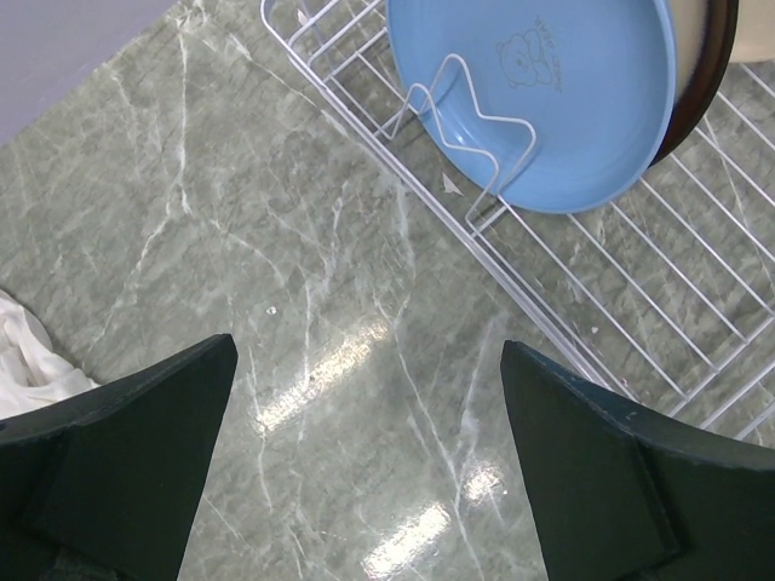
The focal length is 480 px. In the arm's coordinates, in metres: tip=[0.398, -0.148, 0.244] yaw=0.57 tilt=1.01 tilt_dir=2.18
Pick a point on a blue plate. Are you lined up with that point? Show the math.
Blue plate: at (577, 67)
Where the gripper would land, going straight down: (401, 354)
Offset right in the image ≈ 0.106 m
Offset up in the image ≈ 0.161 m
Image right, in the arm's axes = (cos(yaw), sin(yaw)) = (cos(0.57), sin(0.57)) = (0.842, 0.540)
Image up, in the arm's axes = (-sin(yaw), cos(yaw)) = (-0.540, 0.842)
Move = offset right · image right + offset up · image up = 0.106 · (0.842, 0.540) + 0.161 · (-0.540, 0.842) = (0.002, 0.193) m
Goal = tip + move = (0.398, -0.148) + (0.002, 0.193) = (0.400, 0.045) m
Length of the move = √(0.002² + 0.193²) = 0.193 m
Lined up (within 0.02 m)? 0.193 ≥ 0.02, so no
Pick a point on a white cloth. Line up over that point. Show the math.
White cloth: at (36, 378)
Where the gripper would land, going straight down: (401, 354)
Offset right in the image ≈ -0.293 m
Offset up in the image ≈ -0.023 m
Image right, in the arm's axes = (cos(yaw), sin(yaw)) = (cos(0.57), sin(0.57)) = (0.842, 0.540)
Image up, in the arm's axes = (-sin(yaw), cos(yaw)) = (-0.540, 0.842)
Move = offset right · image right + offset up · image up = -0.293 · (0.842, 0.540) + (-0.023) · (-0.540, 0.842) = (-0.234, -0.178) m
Goal = tip + move = (0.398, -0.148) + (-0.234, -0.178) = (0.164, -0.326) m
Length of the move = √((-0.234)² + (-0.178)²) = 0.294 m
Lined up to begin with (within 0.02 m)? 0.294 ≥ 0.02, so no
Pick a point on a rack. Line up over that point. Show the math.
Rack: at (649, 287)
Where the gripper would land, going straight down: (401, 354)
Offset right in the image ≈ 0.194 m
Offset up in the image ≈ 0.053 m
Image right, in the arm's axes = (cos(yaw), sin(yaw)) = (cos(0.57), sin(0.57)) = (0.842, 0.540)
Image up, in the arm's axes = (-sin(yaw), cos(yaw)) = (-0.540, 0.842)
Move = offset right · image right + offset up · image up = 0.194 · (0.842, 0.540) + 0.053 · (-0.540, 0.842) = (0.135, 0.149) m
Goal = tip + move = (0.398, -0.148) + (0.135, 0.149) = (0.533, 0.001) m
Length of the move = √(0.135² + 0.149²) = 0.201 m
Lined up to begin with (within 0.02 m)? 0.201 ≥ 0.02, so no
